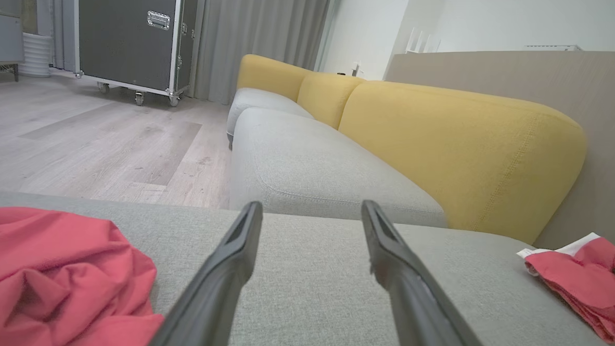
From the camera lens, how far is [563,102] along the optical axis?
0.796 m

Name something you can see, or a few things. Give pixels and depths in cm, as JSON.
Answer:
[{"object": "pale wood floor", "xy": [81, 136], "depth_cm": 132.3}, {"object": "black wheeled case", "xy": [128, 37], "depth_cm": 198.3}]

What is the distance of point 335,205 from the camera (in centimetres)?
57.6

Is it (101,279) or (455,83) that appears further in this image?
(455,83)

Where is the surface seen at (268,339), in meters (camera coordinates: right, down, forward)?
(-0.028, 0.119, 0.173)

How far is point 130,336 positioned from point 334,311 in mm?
148

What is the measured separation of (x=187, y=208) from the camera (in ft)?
1.077

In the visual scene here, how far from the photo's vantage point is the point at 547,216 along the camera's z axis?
0.722 meters

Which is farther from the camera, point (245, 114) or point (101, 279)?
point (245, 114)

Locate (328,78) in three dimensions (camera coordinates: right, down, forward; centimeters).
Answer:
(16.1, -70.9, 196.5)

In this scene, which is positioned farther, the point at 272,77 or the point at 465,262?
the point at 272,77

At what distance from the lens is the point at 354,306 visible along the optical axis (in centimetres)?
22.0

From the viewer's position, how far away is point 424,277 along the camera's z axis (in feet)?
0.215

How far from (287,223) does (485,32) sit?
172.8 cm

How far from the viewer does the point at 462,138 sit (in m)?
0.767

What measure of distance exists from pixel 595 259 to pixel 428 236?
0.245 m

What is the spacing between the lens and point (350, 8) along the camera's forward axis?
259.9 cm

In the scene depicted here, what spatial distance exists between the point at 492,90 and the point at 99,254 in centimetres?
132.1
